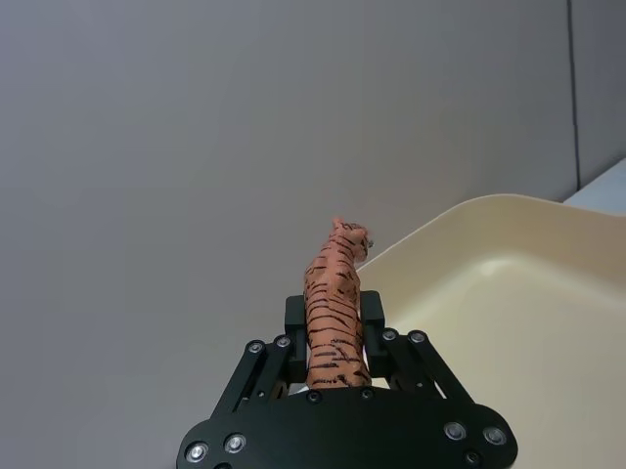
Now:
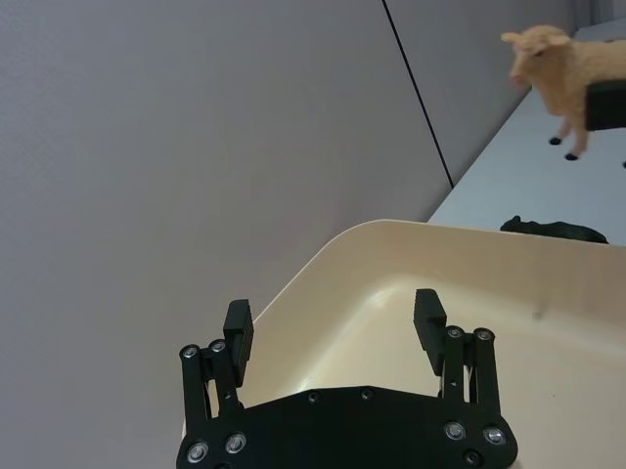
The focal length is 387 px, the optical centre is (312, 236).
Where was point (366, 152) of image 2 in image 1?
[507, 134]
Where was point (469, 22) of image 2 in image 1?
out of view
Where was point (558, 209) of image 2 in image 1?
out of view
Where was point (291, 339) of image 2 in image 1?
[406, 278]
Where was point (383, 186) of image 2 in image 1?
[513, 170]
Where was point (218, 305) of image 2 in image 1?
hidden
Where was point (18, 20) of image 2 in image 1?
out of view
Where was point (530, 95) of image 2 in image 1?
out of view
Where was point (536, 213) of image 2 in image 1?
out of view
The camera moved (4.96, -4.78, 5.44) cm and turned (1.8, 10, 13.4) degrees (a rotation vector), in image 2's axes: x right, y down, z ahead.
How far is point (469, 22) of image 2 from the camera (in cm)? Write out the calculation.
Same point in image 1: out of view, so can't triangulate
Depth ≈ 45.1 cm
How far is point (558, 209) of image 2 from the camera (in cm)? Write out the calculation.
Same point in image 1: out of view, so can't triangulate
Depth ≈ 36.8 cm
